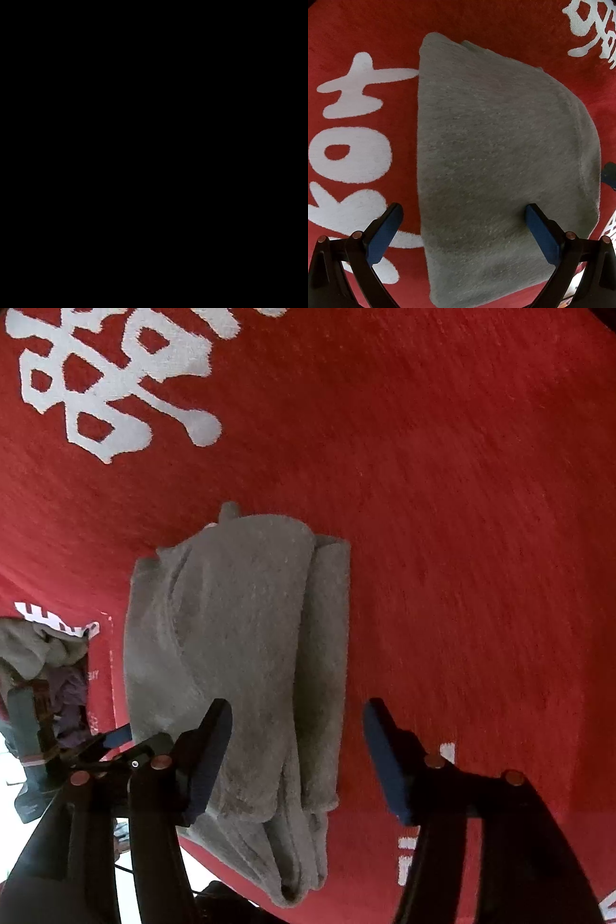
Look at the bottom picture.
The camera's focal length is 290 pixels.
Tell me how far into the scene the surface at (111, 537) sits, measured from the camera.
252 millimetres.
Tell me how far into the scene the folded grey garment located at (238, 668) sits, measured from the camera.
146 millimetres.
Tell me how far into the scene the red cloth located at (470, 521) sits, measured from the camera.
131 millimetres.
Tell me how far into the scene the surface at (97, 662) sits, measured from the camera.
646 millimetres.
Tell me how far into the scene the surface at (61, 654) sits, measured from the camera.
678 millimetres.
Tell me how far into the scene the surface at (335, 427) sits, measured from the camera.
158 millimetres.
